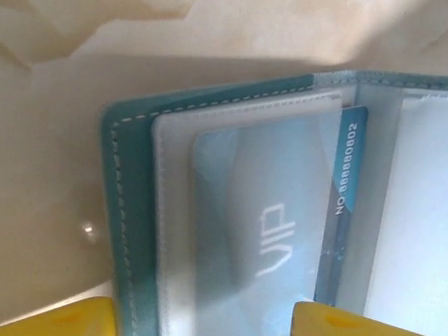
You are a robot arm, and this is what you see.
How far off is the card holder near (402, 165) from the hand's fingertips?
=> The gap from the gripper tips to the card holder near (402, 165) is around 66 millimeters.
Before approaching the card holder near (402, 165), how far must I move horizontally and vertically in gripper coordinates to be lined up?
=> To center the card holder near (402, 165) on the tool axis, the gripper moves 54 millimeters right and 28 millimeters up.
